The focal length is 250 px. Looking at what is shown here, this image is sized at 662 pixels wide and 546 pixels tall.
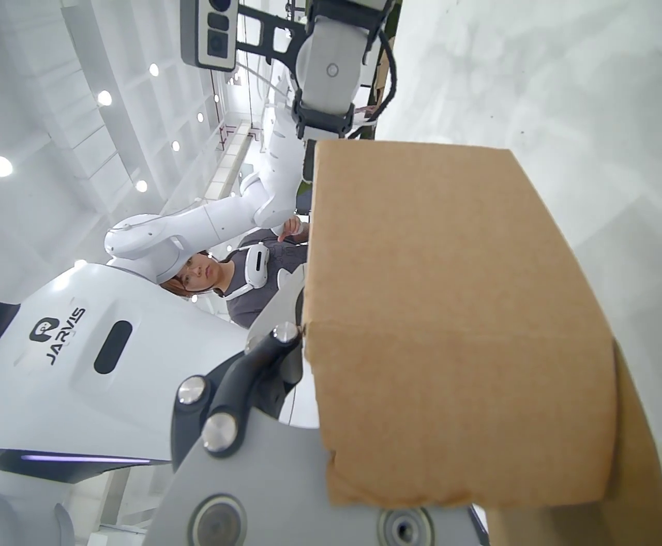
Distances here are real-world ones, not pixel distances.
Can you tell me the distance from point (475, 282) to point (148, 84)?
6.426m

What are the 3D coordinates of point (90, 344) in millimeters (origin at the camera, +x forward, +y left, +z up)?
(283, 281, -102)

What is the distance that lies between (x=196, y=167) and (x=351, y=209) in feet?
22.924

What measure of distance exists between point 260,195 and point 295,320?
434mm

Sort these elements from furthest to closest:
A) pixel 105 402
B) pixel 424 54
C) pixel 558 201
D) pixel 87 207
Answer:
pixel 87 207 > pixel 424 54 > pixel 105 402 > pixel 558 201

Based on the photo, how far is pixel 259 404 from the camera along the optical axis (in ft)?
0.220

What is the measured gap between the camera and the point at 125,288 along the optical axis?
0.352 metres

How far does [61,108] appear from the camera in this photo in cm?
326.3

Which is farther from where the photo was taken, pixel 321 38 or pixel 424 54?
pixel 424 54

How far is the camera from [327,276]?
0.213ft

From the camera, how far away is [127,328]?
0.323 meters

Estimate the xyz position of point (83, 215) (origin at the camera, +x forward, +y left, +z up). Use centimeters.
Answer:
(393.6, 401.0, 75.6)

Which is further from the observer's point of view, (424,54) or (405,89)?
(405,89)

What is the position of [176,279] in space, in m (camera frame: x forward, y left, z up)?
(0.787, 0.472, -0.060)

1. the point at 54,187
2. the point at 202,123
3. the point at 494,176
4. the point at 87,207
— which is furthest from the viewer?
the point at 202,123

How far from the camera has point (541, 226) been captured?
0.246 feet

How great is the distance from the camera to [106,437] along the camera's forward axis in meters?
0.268

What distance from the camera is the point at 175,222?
478 mm

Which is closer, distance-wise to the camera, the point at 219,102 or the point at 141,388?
the point at 141,388

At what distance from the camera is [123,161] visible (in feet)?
14.530

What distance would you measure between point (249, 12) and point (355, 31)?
9.8cm

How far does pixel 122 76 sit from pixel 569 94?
594.7 cm

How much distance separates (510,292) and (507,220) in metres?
0.029
